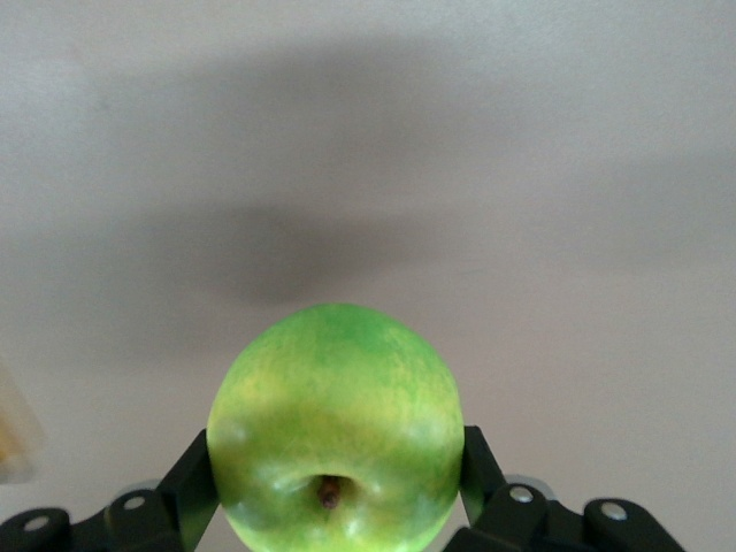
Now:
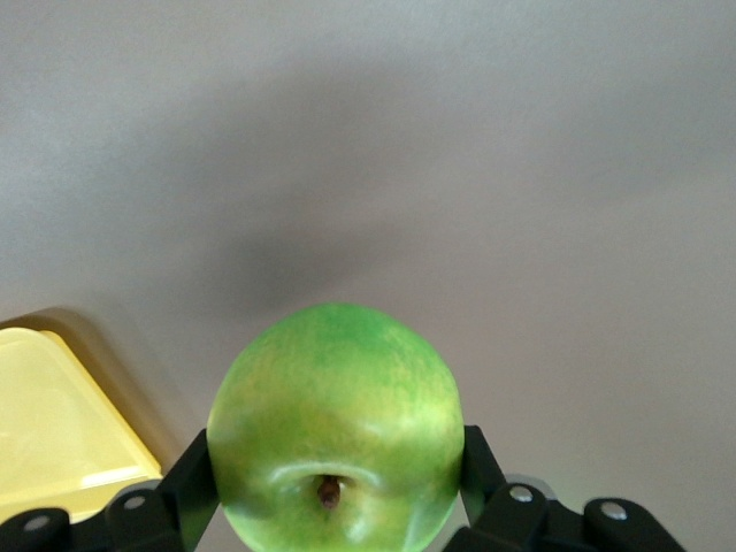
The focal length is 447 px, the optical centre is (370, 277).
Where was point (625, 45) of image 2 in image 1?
[497, 156]
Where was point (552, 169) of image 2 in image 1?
[416, 259]
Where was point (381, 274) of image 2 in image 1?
[235, 323]
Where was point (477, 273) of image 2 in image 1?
hidden
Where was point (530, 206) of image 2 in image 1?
[391, 289]
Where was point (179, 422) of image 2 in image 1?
[18, 424]
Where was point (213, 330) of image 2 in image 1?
[58, 341]
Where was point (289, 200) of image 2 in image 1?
[144, 232]
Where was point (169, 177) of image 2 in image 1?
[18, 182]
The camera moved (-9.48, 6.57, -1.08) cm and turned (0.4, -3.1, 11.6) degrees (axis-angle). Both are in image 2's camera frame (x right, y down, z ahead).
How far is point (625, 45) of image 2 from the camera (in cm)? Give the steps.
Match in image 1: (497, 156)
Lens distortion: small
Corrected for the turn = (497, 156) rotated by (-0.4, 3.1, -11.6) degrees = (496, 132)
Shift in x = 496 - 625 = -129 px
Pixels from centre = 496 - 370 = 126 px
Depth = (focal length · move right - pixels from centre · move ahead) / shift = (447 · (-9.48) - 126 · (-1.08)) / (-129) = (-4237.56 - (-136.08)) / (-129) = -4101.48 / (-129) = 31.8 cm
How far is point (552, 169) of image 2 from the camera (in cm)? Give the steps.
Match in image 1: (416, 259)
Lens distortion: small
Corrected for the turn = (416, 259) rotated by (-0.4, 3.1, -11.6) degrees = (436, 251)
Shift in x = 436 - 552 = -116 px
Pixels from centre = 436 - 370 = 66 px
Depth = (focal length · move right - pixels from centre · move ahead) / shift = (447 · (-9.48) - 66 · (-1.08)) / (-116) = (-4237.56 - (-71.28)) / (-116) = -4166.28 / (-116) = 35.9 cm
